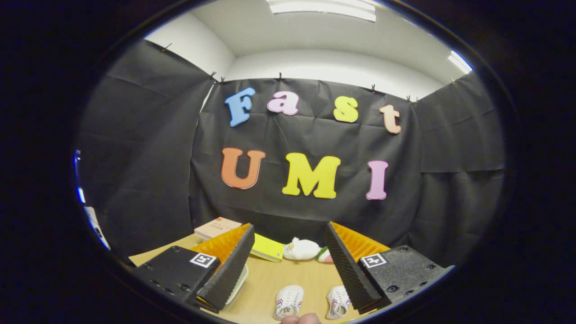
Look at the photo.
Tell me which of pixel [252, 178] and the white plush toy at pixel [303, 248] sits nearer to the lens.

the white plush toy at pixel [303, 248]

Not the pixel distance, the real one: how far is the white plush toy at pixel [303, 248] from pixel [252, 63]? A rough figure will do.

172 centimeters

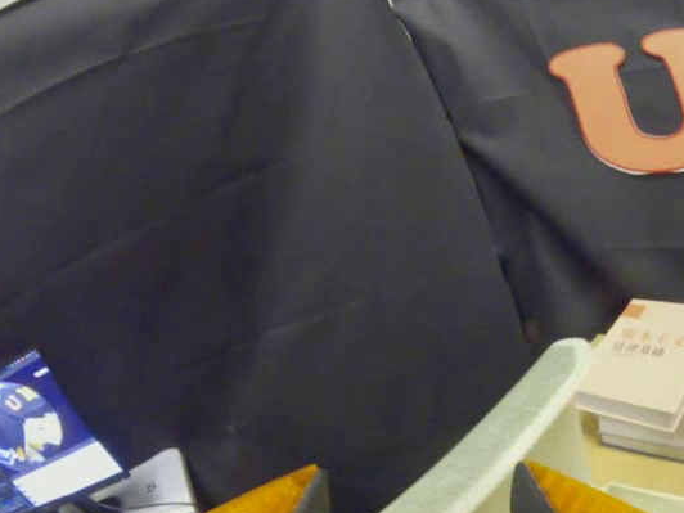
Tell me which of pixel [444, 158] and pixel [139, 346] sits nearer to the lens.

pixel [139, 346]

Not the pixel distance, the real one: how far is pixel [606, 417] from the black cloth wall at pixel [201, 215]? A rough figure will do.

76 centimeters

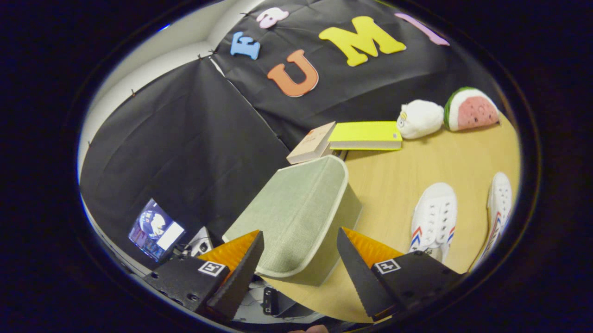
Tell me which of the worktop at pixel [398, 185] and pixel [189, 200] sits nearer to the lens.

the worktop at pixel [398, 185]

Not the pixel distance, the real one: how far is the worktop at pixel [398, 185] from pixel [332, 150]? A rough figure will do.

29 centimeters

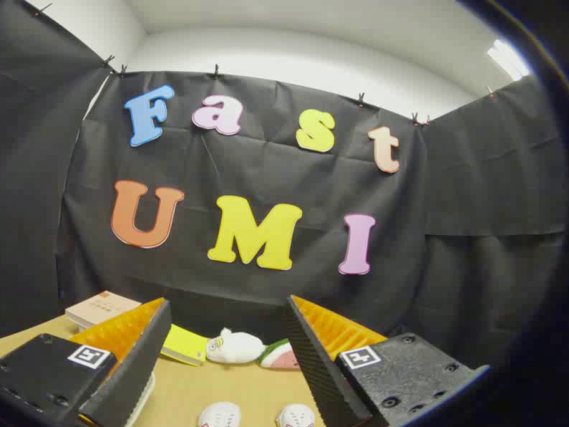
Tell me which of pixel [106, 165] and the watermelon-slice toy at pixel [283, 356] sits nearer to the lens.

the watermelon-slice toy at pixel [283, 356]

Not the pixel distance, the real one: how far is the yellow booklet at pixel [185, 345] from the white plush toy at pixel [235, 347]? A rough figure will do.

15 centimeters

